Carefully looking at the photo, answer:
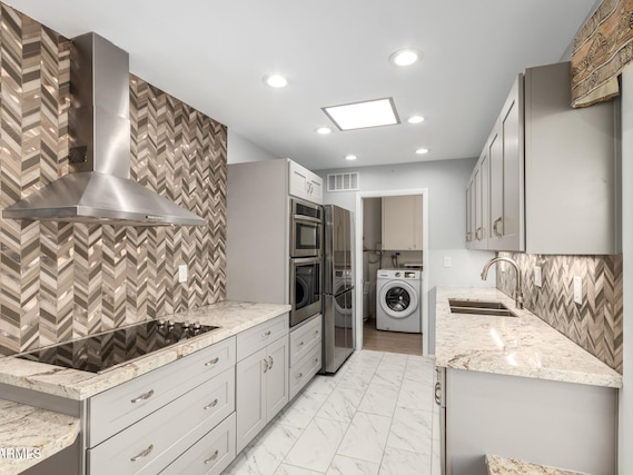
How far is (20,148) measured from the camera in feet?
4.99

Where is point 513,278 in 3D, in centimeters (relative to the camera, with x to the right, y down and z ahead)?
(176, 37, 302)

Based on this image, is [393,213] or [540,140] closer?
[540,140]

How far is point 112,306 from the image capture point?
194cm

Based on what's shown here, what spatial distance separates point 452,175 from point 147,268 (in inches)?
134

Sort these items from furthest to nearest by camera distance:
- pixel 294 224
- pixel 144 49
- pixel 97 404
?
pixel 294 224, pixel 144 49, pixel 97 404

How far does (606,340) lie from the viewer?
1304 millimetres

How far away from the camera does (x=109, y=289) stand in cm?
192

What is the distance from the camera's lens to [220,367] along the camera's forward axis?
192cm

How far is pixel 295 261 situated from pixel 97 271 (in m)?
1.41

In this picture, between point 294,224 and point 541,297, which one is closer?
point 541,297

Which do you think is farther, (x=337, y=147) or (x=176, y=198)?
(x=337, y=147)

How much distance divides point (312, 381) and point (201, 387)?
1785 mm

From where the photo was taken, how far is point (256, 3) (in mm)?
1435

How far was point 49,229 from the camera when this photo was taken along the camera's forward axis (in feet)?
5.35

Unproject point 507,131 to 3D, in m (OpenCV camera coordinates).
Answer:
(0.89, -0.49, 1.57)

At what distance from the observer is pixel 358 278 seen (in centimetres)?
440

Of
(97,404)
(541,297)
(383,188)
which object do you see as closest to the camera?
(97,404)

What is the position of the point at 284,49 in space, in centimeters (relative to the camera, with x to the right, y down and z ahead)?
(-17, -98, 176)

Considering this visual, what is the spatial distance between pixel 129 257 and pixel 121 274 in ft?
0.37

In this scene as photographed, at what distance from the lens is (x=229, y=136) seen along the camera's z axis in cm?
306

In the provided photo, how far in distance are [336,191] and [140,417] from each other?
3.51m

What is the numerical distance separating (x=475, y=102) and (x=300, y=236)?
1683 millimetres
